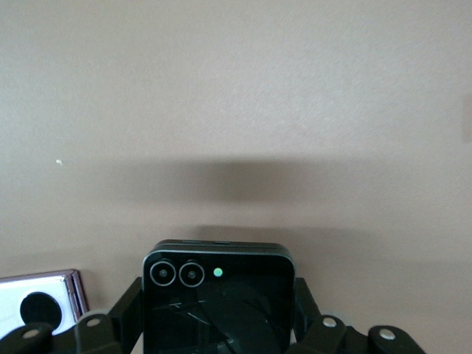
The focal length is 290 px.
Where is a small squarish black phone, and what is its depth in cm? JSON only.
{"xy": [217, 295], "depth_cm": 13.2}
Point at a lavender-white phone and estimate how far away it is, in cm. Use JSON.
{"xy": [40, 302], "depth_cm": 20.1}
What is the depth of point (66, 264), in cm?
21.4
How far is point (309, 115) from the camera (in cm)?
18.1
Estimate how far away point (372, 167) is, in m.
0.182
